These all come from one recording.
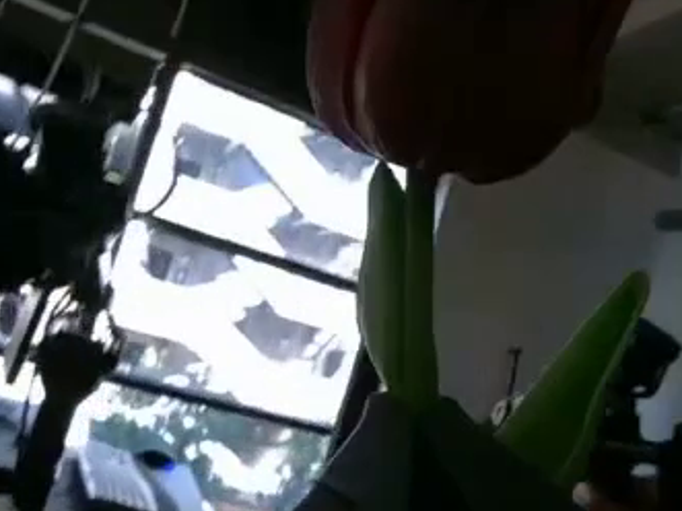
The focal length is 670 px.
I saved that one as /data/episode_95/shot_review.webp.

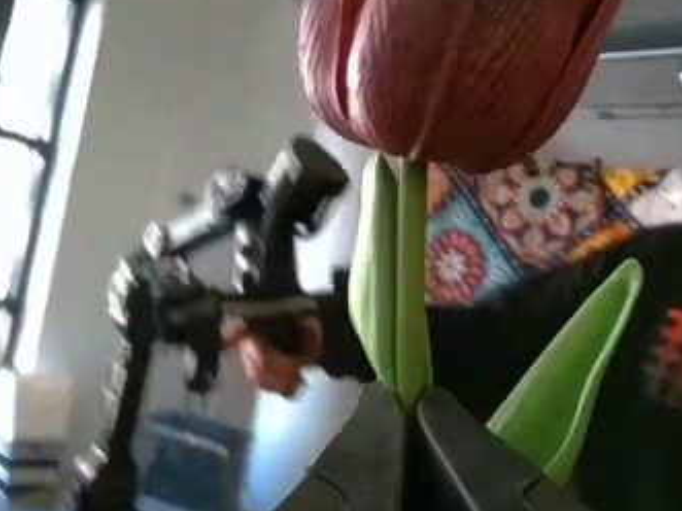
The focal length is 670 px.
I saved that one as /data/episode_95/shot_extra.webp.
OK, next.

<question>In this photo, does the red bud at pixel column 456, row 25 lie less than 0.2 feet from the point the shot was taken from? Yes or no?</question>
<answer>no</answer>
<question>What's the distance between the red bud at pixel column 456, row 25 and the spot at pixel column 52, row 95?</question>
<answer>~9.8 feet</answer>
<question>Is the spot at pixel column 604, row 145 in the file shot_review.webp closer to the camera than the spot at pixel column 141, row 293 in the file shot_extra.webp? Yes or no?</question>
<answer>no</answer>
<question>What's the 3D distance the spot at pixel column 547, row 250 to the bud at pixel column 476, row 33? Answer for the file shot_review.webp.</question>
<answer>~10.2 feet</answer>
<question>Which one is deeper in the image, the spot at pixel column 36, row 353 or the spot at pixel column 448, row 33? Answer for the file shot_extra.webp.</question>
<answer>the spot at pixel column 36, row 353</answer>
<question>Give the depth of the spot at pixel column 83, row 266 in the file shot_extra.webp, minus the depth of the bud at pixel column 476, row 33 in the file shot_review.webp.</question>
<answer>8.8 feet</answer>
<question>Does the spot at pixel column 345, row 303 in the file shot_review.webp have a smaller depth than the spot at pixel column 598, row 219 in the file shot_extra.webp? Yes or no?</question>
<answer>no</answer>
